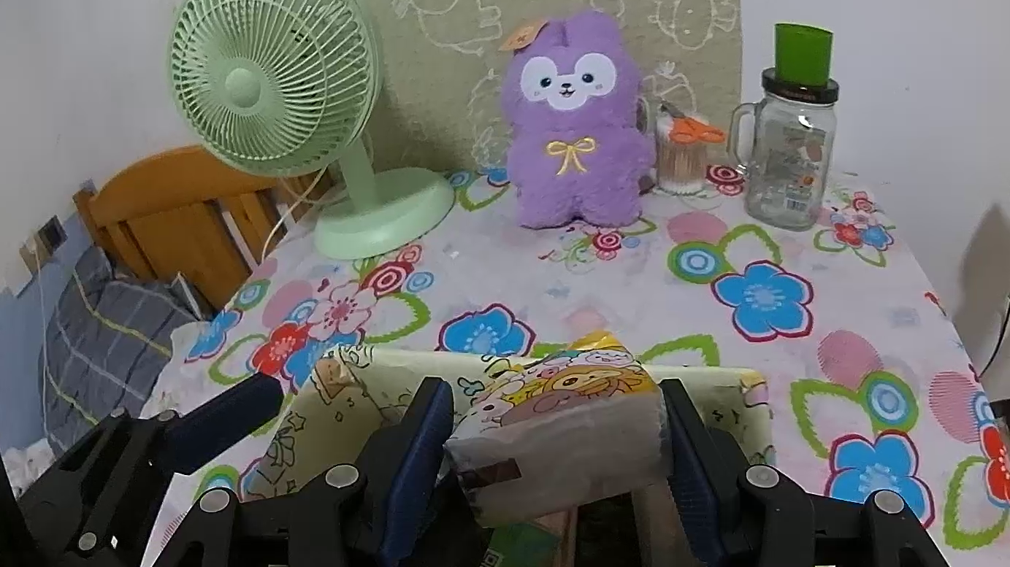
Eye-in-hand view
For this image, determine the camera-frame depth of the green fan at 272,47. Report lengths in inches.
Looks like 10.2 in.

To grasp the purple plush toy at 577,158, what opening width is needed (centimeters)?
My estimate is 11.6 cm.

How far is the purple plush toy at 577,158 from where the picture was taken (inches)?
15.3 in, roughly.

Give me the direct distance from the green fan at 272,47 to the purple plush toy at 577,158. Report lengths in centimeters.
roughly 27.5 cm

